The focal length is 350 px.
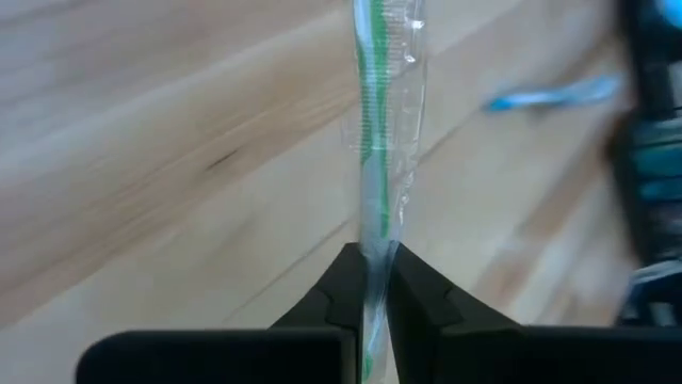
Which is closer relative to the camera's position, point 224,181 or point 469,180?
point 224,181

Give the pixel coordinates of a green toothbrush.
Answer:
(373, 128)

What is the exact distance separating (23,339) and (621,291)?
18.60 inches

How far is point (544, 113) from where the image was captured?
274 mm

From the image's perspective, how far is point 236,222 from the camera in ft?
0.456

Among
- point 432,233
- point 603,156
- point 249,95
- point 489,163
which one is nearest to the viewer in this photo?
point 249,95

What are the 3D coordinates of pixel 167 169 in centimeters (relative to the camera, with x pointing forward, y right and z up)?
(12.5, -6.4, 1.0)

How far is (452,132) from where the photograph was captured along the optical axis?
213 millimetres

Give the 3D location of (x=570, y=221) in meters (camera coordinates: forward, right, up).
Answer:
(0.299, 0.199, -0.023)

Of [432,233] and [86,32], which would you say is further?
[432,233]

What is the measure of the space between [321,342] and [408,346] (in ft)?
0.144

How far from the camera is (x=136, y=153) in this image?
0.120 meters

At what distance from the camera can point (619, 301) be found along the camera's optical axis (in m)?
0.358

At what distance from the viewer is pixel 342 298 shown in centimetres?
6.9

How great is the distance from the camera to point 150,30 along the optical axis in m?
0.123

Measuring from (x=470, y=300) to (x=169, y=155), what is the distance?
0.111 meters

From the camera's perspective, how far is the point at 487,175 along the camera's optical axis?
23.2cm

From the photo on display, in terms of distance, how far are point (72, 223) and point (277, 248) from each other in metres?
0.072
